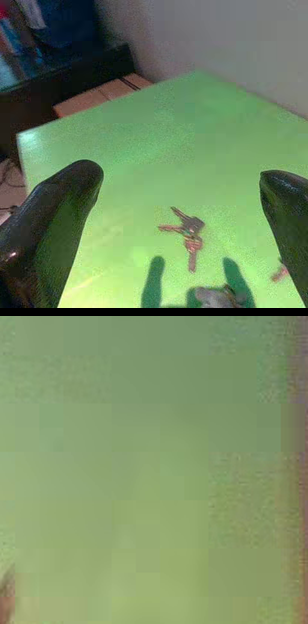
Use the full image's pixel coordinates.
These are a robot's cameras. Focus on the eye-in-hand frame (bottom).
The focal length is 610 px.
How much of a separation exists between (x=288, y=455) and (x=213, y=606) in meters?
0.10

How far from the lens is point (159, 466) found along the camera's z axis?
28.9 centimetres

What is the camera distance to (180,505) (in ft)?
0.92

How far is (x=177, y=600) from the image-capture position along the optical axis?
0.25m

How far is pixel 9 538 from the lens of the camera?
0.799ft

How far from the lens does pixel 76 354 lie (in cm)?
31.3

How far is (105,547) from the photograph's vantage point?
0.26m

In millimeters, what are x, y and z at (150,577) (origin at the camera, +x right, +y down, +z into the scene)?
(-2, 45, 254)

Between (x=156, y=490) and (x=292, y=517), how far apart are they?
0.07 m

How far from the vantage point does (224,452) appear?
30.7cm

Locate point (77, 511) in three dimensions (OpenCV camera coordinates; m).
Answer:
(-0.033, 0.018, 0.261)

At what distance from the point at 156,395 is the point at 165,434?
0.03m

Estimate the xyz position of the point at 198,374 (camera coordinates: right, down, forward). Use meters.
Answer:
(0.023, -0.050, 0.333)

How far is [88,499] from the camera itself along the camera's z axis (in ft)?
0.87

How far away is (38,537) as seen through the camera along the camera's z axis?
0.25 meters
